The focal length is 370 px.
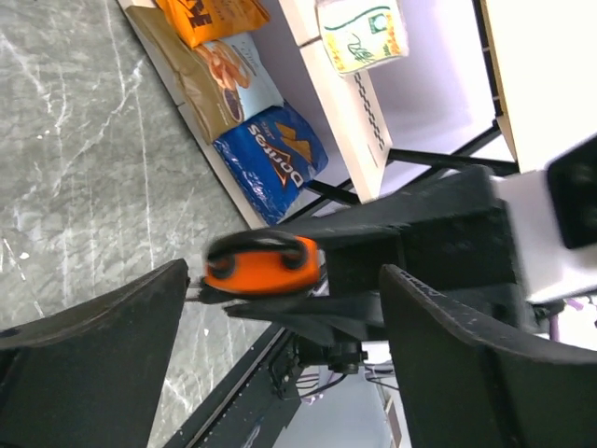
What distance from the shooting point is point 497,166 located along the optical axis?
18.88 inches

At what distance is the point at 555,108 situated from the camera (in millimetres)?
405

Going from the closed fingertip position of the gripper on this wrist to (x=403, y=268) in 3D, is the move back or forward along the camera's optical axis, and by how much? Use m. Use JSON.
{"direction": "forward", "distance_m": 0.035}

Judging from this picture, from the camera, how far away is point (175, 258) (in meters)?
0.484

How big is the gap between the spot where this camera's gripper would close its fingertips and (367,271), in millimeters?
66

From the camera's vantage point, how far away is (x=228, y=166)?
556 millimetres

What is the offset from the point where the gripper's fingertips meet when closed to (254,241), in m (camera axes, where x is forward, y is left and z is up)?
(-0.031, 0.008, 0.013)

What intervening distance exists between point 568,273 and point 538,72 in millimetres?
333

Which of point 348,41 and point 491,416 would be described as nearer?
point 491,416

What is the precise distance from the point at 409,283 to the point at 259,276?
0.050 m

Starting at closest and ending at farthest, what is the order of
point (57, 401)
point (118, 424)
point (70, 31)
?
point (57, 401), point (118, 424), point (70, 31)

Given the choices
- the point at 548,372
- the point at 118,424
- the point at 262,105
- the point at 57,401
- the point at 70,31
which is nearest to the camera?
the point at 548,372

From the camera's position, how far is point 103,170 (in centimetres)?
41.7

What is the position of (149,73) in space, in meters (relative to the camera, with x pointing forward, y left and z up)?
(0.508, 0.207, 0.215)

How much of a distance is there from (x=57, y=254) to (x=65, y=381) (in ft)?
1.117

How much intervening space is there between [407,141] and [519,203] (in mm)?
631

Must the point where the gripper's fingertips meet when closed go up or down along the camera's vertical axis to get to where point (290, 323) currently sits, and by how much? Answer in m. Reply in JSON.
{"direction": "down", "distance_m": 0.025}

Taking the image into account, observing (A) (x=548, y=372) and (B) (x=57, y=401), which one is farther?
(B) (x=57, y=401)

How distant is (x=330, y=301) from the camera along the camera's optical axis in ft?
0.494

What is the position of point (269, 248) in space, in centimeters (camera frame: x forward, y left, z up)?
(12.0, 0.9, -0.7)

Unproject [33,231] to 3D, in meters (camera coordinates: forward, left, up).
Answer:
(0.341, 0.249, -0.005)

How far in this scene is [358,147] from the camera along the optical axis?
513mm

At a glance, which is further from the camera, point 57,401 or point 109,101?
point 109,101

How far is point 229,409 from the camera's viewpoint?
50.9cm

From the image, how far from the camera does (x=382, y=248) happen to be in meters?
0.193

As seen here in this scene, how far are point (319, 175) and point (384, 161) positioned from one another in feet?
0.816

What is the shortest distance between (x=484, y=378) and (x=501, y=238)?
4.38 inches
